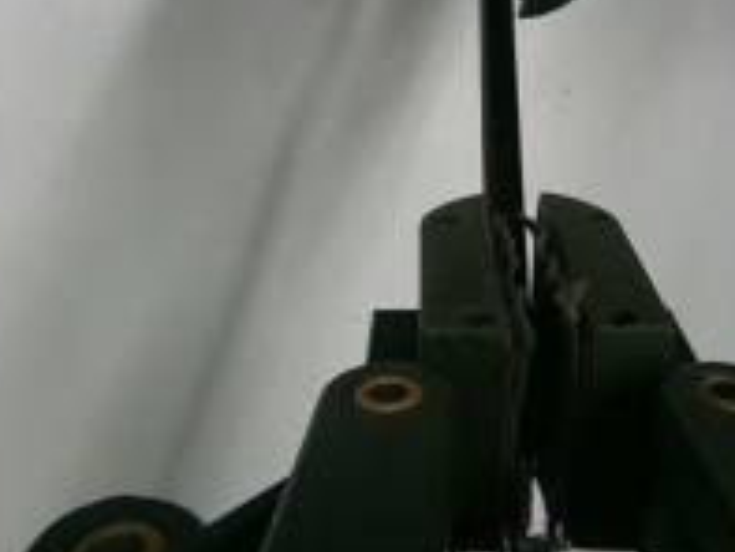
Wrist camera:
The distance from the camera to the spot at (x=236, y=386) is 23.2 cm.
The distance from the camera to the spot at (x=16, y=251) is 23.6 cm.
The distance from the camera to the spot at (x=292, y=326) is 23.7 cm.
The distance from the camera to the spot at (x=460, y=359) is 7.8 cm.
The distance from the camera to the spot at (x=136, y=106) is 24.7 cm.
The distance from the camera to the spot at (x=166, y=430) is 22.9 cm.
